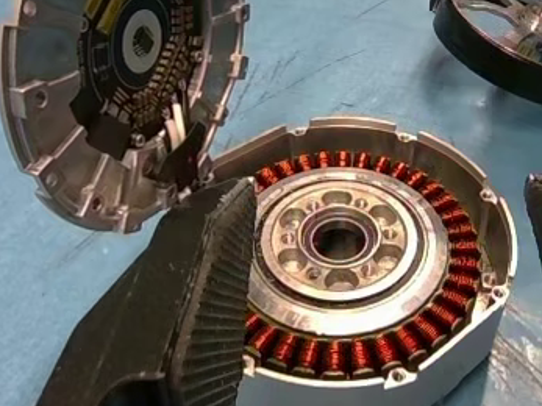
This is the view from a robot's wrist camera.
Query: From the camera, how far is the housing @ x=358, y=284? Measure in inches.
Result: 5.5in
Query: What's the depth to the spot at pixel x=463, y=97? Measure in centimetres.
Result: 24.0cm
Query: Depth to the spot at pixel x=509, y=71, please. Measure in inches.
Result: 8.5in
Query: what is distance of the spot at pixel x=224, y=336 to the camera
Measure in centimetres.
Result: 8.3cm
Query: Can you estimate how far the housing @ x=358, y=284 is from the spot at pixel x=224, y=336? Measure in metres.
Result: 0.063m
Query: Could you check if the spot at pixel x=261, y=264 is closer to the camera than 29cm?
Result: Yes
